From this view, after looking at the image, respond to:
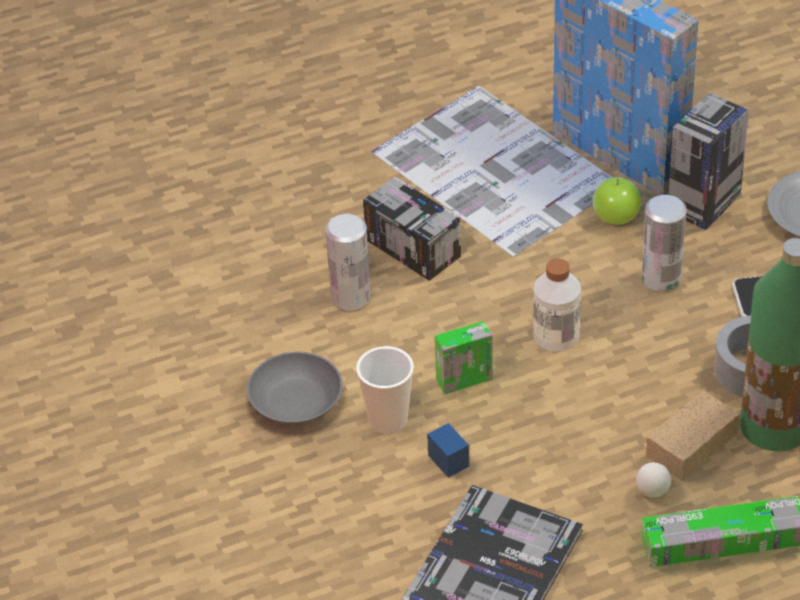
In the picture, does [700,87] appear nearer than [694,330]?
No

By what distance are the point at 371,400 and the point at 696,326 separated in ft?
1.520

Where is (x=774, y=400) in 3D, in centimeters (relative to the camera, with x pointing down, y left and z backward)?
(12.3, -45.7, -284.0)

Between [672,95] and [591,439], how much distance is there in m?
0.501

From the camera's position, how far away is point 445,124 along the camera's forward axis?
3.363m

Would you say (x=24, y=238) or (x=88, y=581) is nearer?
(x=88, y=581)

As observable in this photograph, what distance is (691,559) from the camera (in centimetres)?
278.3

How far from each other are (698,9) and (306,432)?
101.4 cm

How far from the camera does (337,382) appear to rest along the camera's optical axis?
298.1 cm

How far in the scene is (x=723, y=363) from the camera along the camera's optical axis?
116.42 inches

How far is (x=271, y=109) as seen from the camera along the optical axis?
3400 mm

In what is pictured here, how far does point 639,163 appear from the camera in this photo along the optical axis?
3.234 m

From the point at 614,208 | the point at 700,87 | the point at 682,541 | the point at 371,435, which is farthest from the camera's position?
the point at 700,87

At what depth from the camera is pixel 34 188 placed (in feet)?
10.815

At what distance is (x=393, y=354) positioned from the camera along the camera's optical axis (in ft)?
9.588

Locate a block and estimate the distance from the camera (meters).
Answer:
(448, 450), 2.868 meters

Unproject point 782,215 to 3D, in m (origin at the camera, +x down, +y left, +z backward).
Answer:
(-0.116, -0.523, -3.188)

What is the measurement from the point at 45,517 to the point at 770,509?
2.901 feet
